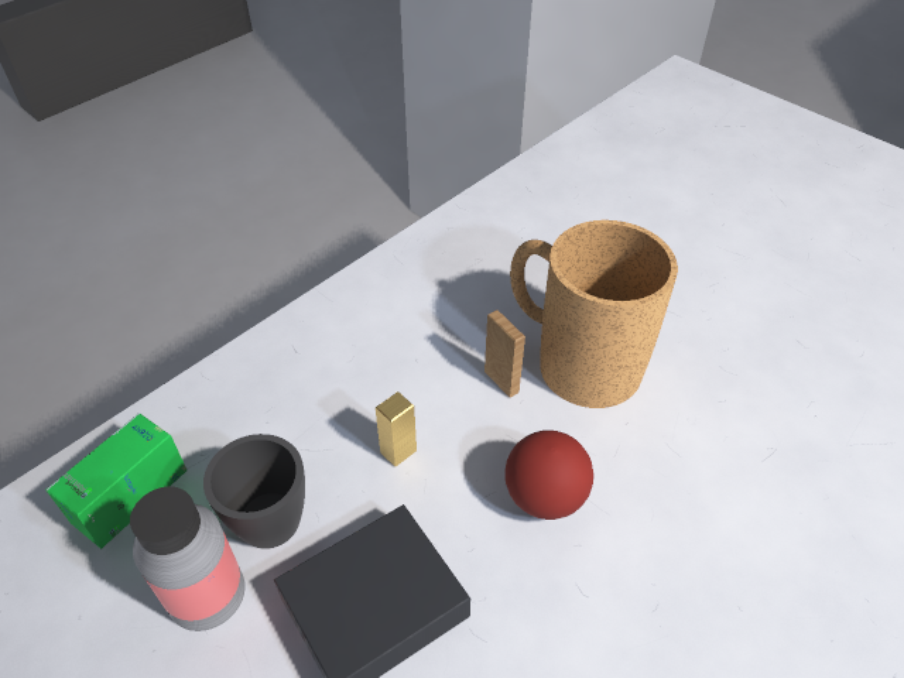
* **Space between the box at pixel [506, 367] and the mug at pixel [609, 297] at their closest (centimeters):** 2
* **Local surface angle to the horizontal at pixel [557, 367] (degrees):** 87
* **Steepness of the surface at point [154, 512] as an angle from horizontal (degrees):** 0
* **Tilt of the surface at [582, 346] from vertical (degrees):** 1
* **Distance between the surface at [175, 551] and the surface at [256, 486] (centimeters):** 10
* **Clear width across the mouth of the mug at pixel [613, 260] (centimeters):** 7
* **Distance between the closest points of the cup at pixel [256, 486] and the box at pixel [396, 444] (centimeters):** 5
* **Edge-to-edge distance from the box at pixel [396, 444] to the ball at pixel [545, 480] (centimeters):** 6
